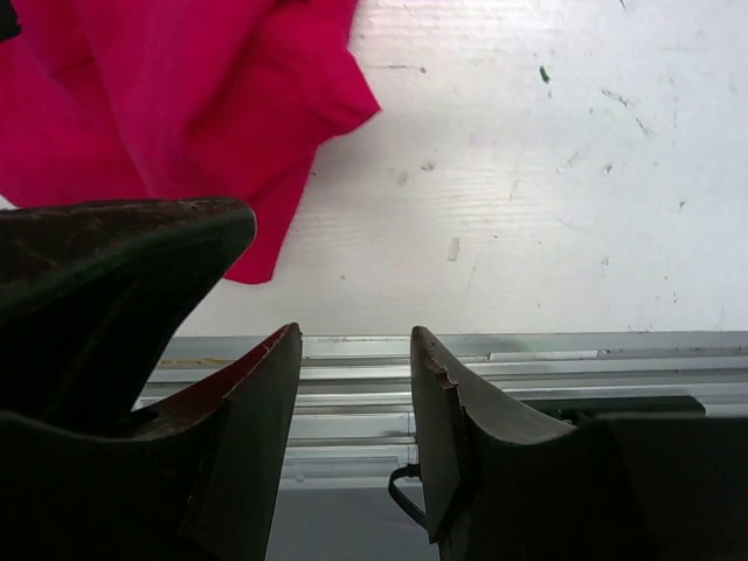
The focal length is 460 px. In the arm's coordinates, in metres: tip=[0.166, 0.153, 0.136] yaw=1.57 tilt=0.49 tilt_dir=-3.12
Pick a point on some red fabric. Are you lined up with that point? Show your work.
Red fabric: pixel (133, 98)
Where the gripper would land: (366, 231)
Offset right in the picture ~ -0.091 m
Offset up in the picture ~ 0.072 m
Picture right, in the arm's axes = (cos(yaw), sin(yaw)) = (cos(1.57), sin(1.57)) = (0.001, 1.000)
Picture up, in the arm's axes = (-sin(yaw), cos(yaw)) = (-1.000, 0.001)
Move = offset right * picture right + offset up * picture up = -0.091 * (0.001, 1.000) + 0.072 * (-1.000, 0.001) = (-0.072, -0.091) m
Target = tip + move = (0.166, 0.153) + (-0.072, -0.091) = (0.094, 0.062) m
Length of the move = sqrt((-0.072)**2 + (-0.091)**2) = 0.116 m
Lined up (within 0.02 m)? 0.116 >= 0.02, so no
